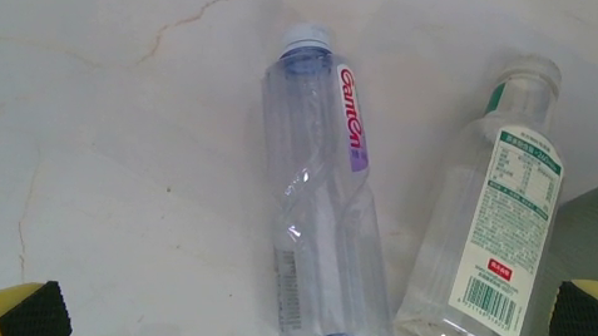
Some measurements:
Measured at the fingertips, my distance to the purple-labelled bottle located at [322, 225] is 5.9 in.
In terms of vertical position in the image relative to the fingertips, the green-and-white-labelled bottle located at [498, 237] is further up.
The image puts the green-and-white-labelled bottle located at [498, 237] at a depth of 9.6 in.
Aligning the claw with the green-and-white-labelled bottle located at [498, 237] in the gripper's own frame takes 3.8 in right and 3.3 in down.
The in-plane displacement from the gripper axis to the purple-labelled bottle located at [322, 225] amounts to 0.4 in right and 3.1 in down.
